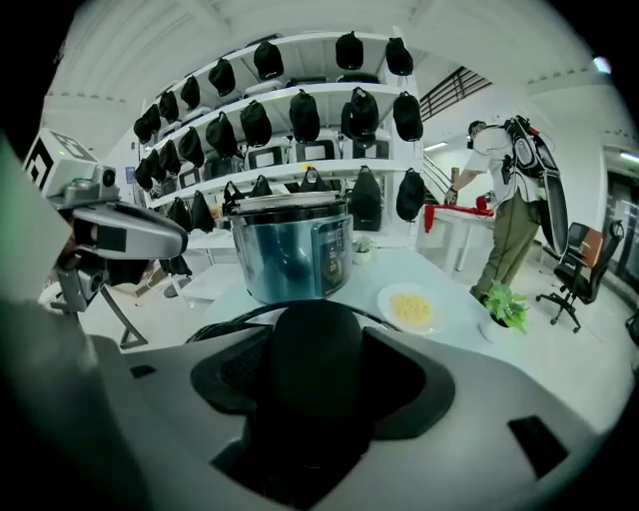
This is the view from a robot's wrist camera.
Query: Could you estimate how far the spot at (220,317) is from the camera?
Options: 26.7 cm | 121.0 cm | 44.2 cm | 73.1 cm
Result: 26.7 cm
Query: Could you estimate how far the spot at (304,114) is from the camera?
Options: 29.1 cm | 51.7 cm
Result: 51.7 cm
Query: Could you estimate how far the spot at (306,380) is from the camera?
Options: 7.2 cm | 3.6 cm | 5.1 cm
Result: 7.2 cm
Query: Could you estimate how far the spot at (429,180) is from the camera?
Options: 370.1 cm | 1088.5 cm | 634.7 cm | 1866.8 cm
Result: 370.1 cm
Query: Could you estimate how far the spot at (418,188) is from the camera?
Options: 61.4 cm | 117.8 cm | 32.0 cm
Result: 61.4 cm
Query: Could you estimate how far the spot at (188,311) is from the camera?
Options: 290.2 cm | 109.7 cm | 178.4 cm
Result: 109.7 cm
